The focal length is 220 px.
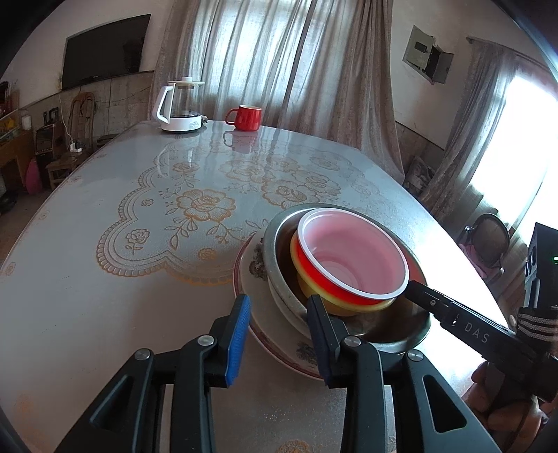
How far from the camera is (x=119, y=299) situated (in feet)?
0.53

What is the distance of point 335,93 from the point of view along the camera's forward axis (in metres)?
1.45

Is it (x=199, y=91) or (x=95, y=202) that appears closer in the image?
(x=95, y=202)

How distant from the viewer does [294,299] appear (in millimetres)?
134

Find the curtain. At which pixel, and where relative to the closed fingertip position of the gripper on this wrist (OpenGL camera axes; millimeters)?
(279, 59), offset (18, 1534, -1134)

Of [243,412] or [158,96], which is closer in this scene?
[243,412]

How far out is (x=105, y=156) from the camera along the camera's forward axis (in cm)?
36.2

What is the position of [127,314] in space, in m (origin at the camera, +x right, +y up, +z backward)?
(-0.138, -0.066, -0.155)

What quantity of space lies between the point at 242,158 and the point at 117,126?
1.92 m

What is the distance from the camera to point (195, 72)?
123.0 cm

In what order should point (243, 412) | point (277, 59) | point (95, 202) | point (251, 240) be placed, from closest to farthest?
1. point (243, 412)
2. point (251, 240)
3. point (95, 202)
4. point (277, 59)

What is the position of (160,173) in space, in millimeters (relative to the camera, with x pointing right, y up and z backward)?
(-218, 131, -345)

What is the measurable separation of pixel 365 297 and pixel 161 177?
1.209 ft

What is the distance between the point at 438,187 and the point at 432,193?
10.3cm

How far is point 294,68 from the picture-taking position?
1.32m

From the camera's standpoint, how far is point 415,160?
2.15 meters

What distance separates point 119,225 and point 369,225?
1.021 ft

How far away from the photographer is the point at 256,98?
1.50 meters
